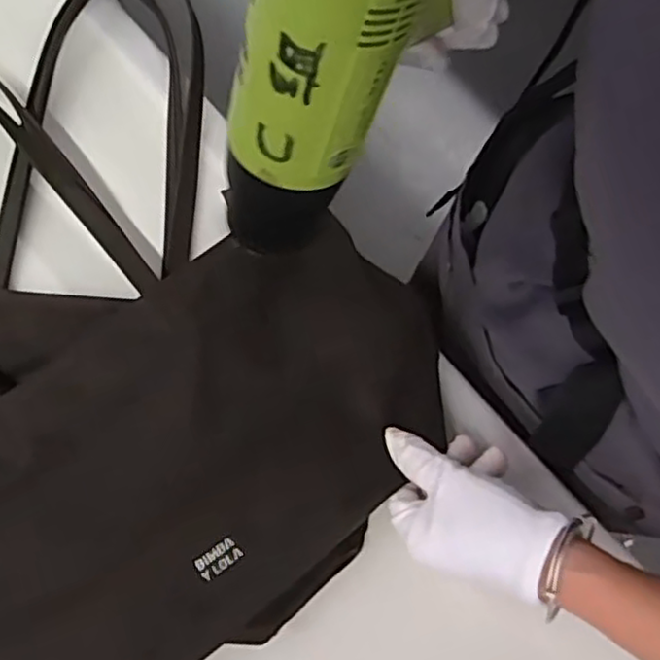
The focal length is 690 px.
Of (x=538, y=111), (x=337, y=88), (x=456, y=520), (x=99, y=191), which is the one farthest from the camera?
(x=99, y=191)

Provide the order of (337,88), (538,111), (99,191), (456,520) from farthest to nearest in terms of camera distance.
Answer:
(99,191) > (538,111) > (456,520) > (337,88)

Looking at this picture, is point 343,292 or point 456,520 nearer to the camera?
point 456,520

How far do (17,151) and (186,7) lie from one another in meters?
0.174

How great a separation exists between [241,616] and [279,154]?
27.5cm

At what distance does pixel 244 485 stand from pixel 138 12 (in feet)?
1.320

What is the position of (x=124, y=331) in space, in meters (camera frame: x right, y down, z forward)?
(-0.141, 0.001, 0.462)

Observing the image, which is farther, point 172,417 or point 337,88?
point 172,417

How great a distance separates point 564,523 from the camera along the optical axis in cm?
37.5

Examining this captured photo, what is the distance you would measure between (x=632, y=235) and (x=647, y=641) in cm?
21.1

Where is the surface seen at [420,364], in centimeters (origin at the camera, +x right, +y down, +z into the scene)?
(6.0, 2.3, 47.3)

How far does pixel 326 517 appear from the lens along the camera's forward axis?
0.428 m

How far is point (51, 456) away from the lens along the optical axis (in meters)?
0.448

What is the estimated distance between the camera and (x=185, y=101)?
0.548m

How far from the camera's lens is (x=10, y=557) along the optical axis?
16.75 inches

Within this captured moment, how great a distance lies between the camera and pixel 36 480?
443 mm

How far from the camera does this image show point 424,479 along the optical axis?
420mm

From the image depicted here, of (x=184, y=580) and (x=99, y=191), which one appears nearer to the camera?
(x=184, y=580)

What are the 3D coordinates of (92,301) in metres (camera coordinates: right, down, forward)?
(-0.173, -0.020, 0.489)

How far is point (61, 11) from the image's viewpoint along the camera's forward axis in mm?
552

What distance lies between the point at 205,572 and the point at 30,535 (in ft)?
0.386

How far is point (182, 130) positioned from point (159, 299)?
0.507 feet

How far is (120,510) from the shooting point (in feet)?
1.430
